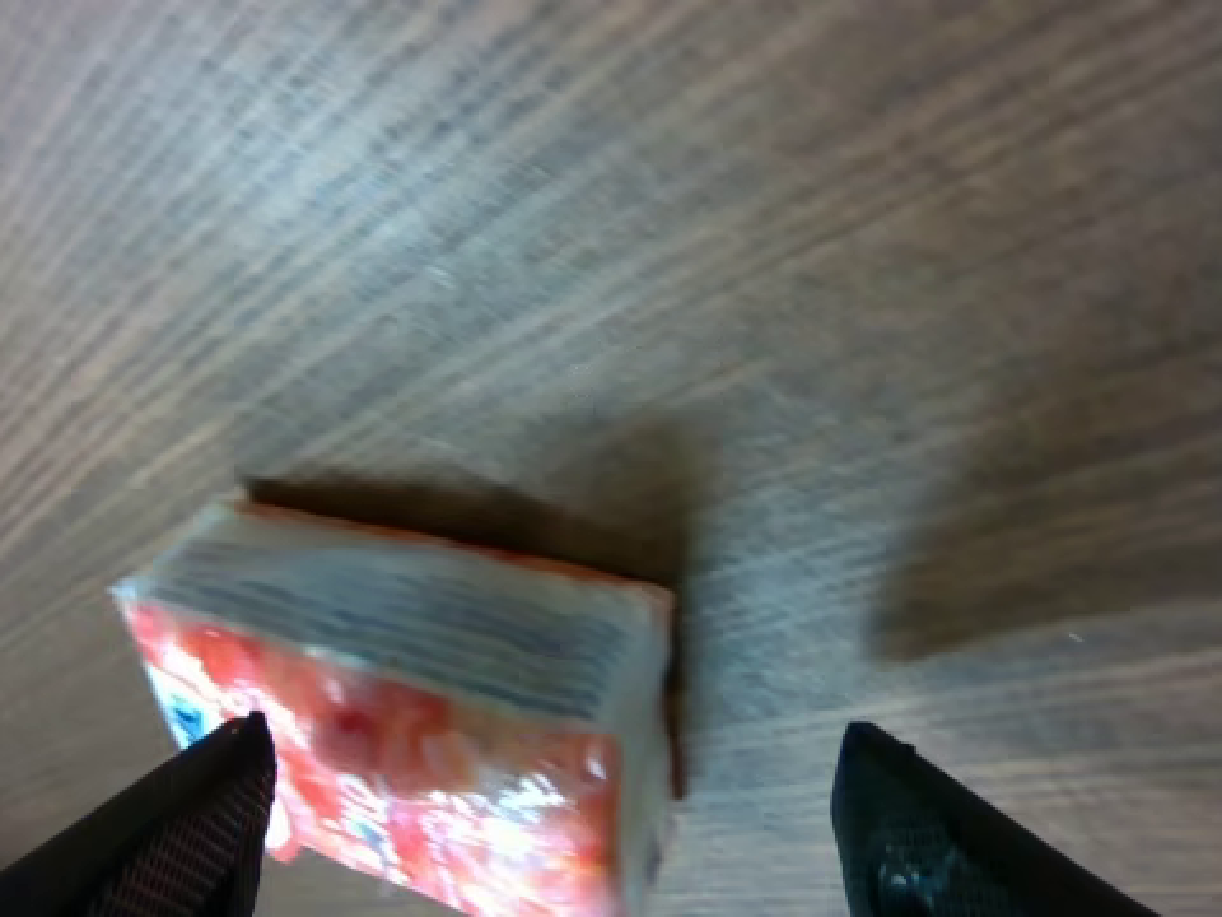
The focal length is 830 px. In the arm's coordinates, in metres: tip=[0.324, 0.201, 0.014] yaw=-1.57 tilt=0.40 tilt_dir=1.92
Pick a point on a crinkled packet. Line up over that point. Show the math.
Crinkled packet: at (449, 666)
Spot straight below the gripper: (550, 758)
Gap right in the picture ~ -0.012 m
Gap up in the picture ~ 0.012 m
Picture right, in the arm's axes = (cos(yaw), sin(yaw)) = (cos(-1.57), sin(-1.57)) = (0.001, -1.000)
Picture up, in the arm's axes = (-sin(yaw), cos(yaw)) = (1.000, 0.001)
Move = gap right * picture right + gap up * picture up = -0.012 * (0.001, -1.000) + 0.012 * (1.000, 0.001) = (0.012, 0.012) m
New position = tip + move = (0.324, 0.201) + (0.012, 0.012) = (0.336, 0.213) m
Distance to move = sqrt(0.012**2 + 0.012**2) = 0.017 m
Lined up already (within 0.02 m)? 0.017 < 0.02, so yes
